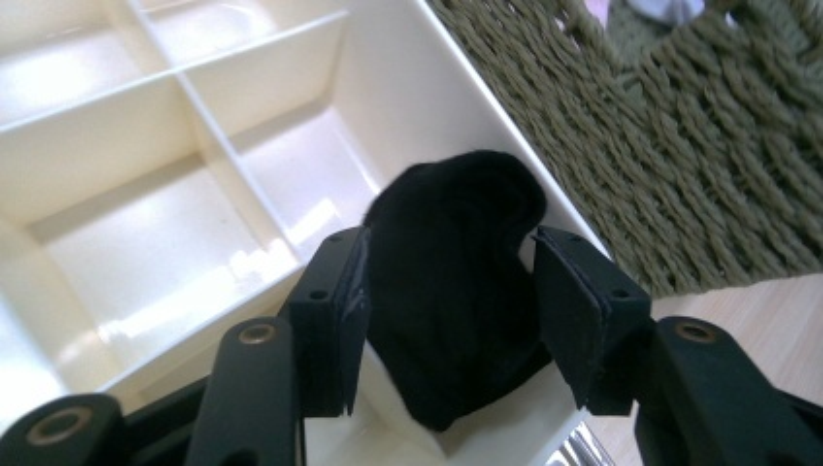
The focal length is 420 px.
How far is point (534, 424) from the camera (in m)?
0.097
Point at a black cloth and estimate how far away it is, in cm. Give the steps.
Pixel: (453, 218)
Edge pixels: (452, 160), (461, 415)
Span in the image = √((461 - 452)² + (415 - 160)²) = 255 px
Real span ≈ 6.4 cm
Depth = focal length × real span / span in the image = 420 × 6.4 / 255 = 10.5 cm
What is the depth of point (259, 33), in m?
0.174
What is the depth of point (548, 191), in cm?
11.1
